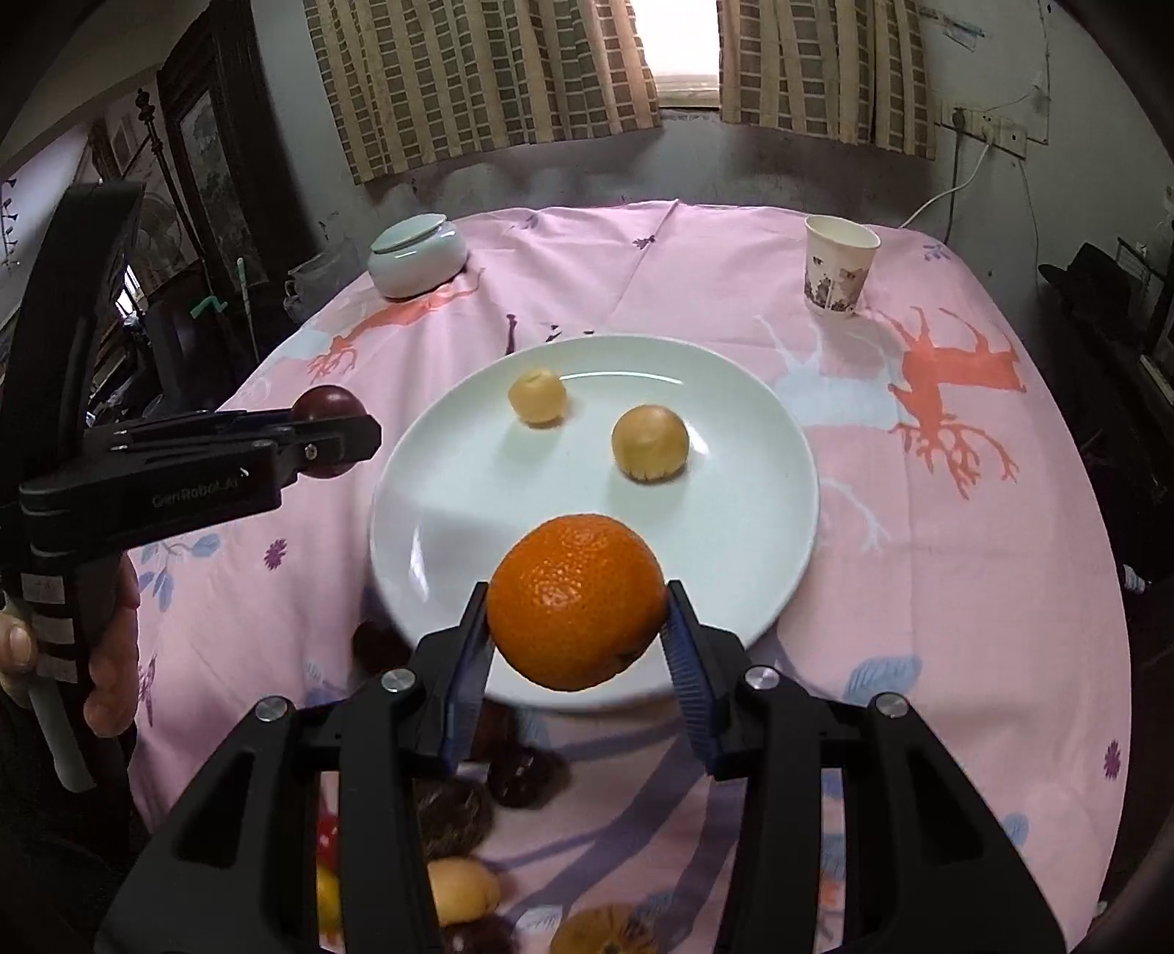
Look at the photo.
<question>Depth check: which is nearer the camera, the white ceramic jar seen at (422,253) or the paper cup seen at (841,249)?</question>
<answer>paper cup</answer>
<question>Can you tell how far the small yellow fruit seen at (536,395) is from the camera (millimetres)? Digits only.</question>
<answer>290</answer>
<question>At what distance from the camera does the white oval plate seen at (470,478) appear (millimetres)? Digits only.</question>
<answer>291</answer>
